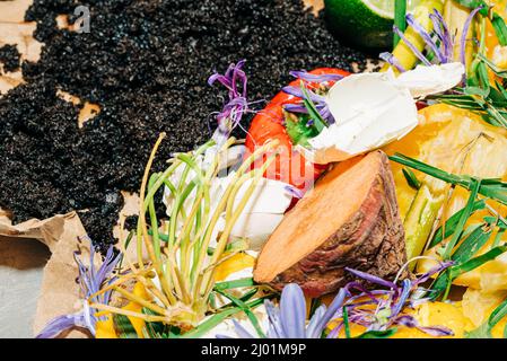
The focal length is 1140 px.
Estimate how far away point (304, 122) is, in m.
0.569
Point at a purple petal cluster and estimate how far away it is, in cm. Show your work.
Location: (386, 304)
Edges: (337, 311), (429, 299)
Apparent size = √((429 - 337)² + (311 - 299)²) = 93 px
Physical size ≈ 4.3 cm
Depth = focal length · physical size / apparent size = 1140 · 4.3 / 93 = 52.7 cm
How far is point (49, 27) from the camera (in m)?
0.628
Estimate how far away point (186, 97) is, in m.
0.605
